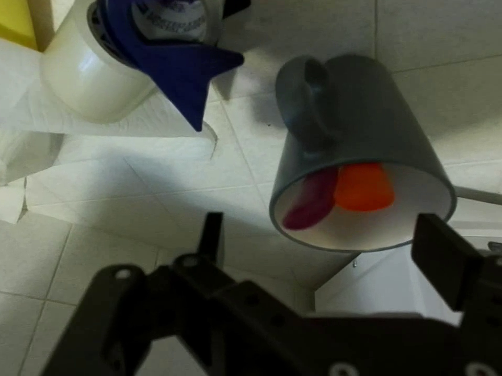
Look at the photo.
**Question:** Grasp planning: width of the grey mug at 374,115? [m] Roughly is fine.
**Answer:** Approximately 0.08 m.

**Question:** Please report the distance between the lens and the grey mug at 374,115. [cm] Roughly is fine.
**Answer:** Approximately 19 cm.

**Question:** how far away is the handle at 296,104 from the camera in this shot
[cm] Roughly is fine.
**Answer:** Approximately 17 cm.

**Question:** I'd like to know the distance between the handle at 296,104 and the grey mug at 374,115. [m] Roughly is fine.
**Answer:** Approximately 0.05 m.

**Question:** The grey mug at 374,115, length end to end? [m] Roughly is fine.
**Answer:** Approximately 0.12 m.

